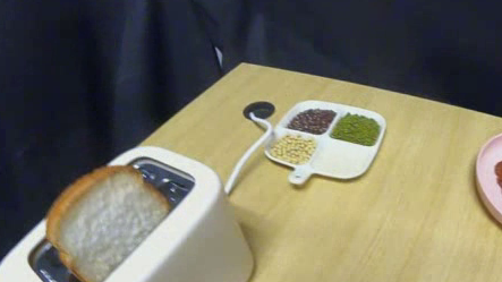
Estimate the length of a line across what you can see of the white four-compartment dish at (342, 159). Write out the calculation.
Real size ≈ 15.1 cm
Edges: (273, 136), (375, 155)
Size in the image = √((375 − 273)² + (155 − 136)²) = 104 px
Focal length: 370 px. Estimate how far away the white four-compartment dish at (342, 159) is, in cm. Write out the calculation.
Depth = focal length × real size ÷ size in the image = 370 × 15.1 ÷ 104 = 53.7 cm
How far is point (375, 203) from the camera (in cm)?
44.1
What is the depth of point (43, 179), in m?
0.804
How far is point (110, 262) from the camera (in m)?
0.225
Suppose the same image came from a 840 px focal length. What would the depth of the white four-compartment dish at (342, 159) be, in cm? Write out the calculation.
Depth = focal length × real size ÷ size in the image = 840 × 15.1 ÷ 104 = 122.0 cm
